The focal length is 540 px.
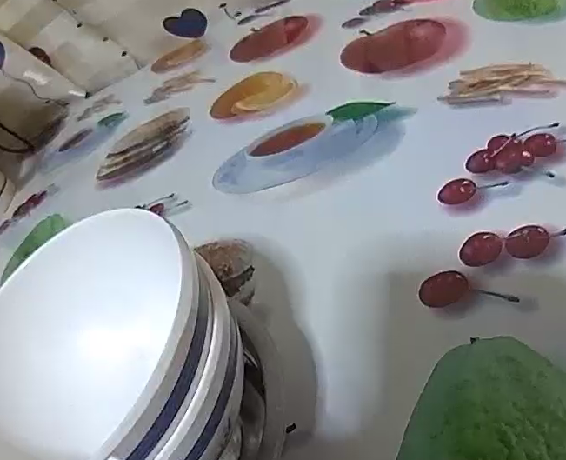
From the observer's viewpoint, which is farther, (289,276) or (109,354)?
(289,276)

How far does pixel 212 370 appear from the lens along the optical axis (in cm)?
14.5

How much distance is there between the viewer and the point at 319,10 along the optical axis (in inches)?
19.72

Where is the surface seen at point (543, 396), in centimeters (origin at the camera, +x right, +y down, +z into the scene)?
(9.1, 5.2, 16.2)

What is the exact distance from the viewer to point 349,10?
1.549ft

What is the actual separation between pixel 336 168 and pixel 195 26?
0.378 metres

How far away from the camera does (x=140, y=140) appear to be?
0.464 meters

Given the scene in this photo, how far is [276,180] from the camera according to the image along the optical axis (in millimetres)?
320

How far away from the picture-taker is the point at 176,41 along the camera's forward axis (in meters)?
0.606

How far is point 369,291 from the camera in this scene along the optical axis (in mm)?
230

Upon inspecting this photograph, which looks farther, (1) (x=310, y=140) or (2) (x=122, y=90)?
(2) (x=122, y=90)

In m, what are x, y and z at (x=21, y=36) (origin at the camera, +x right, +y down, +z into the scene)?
(-0.316, -0.260, 0.588)

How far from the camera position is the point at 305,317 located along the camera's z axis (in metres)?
0.235

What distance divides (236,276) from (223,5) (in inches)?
16.26

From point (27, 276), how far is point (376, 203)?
0.167m

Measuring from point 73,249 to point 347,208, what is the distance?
0.139 meters

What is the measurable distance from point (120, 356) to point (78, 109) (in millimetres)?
541

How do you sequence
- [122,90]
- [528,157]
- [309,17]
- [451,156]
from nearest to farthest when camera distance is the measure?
[528,157], [451,156], [309,17], [122,90]

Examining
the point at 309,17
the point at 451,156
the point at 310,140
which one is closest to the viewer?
the point at 451,156

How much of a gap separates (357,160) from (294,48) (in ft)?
0.663

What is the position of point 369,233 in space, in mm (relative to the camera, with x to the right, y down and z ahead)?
(41, 1, 255)

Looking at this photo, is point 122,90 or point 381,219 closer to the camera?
point 381,219

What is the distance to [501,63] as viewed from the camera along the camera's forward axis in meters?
0.309
